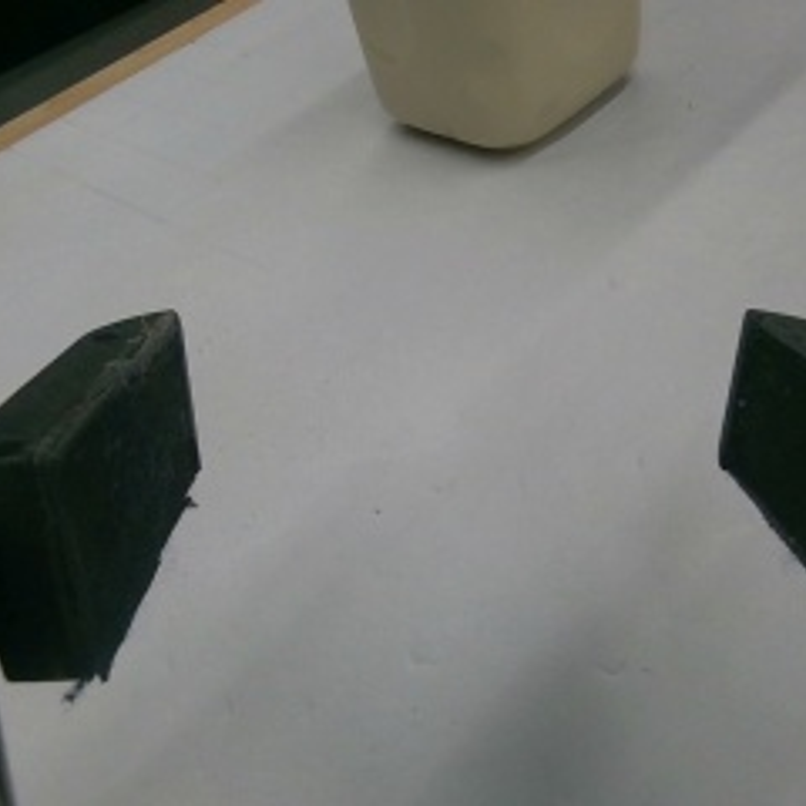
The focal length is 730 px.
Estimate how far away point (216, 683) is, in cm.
14.5
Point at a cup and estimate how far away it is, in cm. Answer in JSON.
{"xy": [495, 62], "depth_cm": 22.6}
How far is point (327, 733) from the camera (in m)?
0.134
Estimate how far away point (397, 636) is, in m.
0.144
